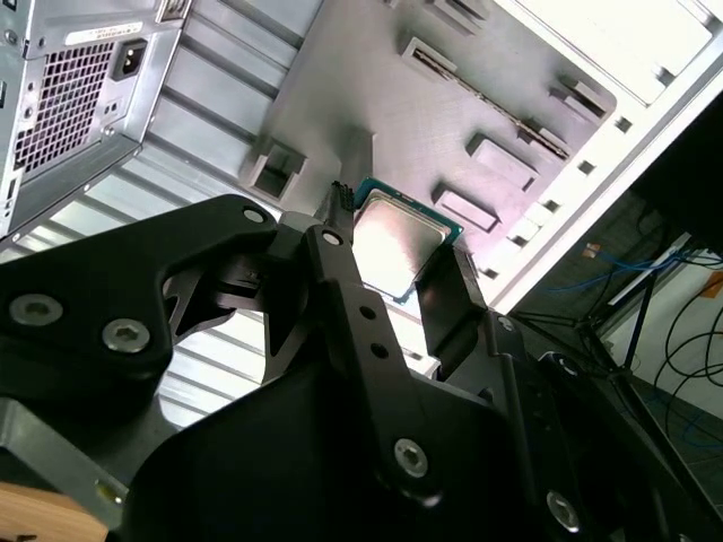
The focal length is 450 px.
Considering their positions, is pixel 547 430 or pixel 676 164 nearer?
pixel 547 430

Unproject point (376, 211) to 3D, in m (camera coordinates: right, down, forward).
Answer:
(0.005, -0.018, 0.144)

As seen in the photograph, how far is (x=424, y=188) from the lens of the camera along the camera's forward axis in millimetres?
362

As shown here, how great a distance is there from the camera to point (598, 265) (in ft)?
4.607

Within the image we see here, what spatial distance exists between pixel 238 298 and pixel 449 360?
0.065 m

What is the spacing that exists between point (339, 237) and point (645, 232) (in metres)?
1.496

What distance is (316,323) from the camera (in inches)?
3.70

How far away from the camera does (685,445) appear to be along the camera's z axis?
1737 mm

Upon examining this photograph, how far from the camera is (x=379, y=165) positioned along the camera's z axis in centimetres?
35.2

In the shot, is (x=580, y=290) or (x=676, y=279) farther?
(x=580, y=290)

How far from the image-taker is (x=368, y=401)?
0.070m

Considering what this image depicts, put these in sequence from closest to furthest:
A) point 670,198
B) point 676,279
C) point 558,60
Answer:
point 558,60 < point 670,198 < point 676,279

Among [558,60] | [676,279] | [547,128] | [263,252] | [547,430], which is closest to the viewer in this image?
[547,430]

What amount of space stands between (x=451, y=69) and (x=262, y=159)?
0.142 metres

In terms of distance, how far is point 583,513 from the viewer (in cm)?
7.2

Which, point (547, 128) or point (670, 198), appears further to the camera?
point (670, 198)

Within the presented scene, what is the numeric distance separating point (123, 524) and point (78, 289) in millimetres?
36

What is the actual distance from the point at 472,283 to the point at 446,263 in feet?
0.049

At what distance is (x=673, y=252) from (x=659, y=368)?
0.548 metres

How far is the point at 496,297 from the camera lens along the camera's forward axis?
42.8 centimetres

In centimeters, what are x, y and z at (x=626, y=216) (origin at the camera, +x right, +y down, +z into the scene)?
(78.7, -15.2, 131.2)

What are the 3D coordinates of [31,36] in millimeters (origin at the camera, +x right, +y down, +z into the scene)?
(-117, -82, 157)

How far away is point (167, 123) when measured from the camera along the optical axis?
34.2 cm
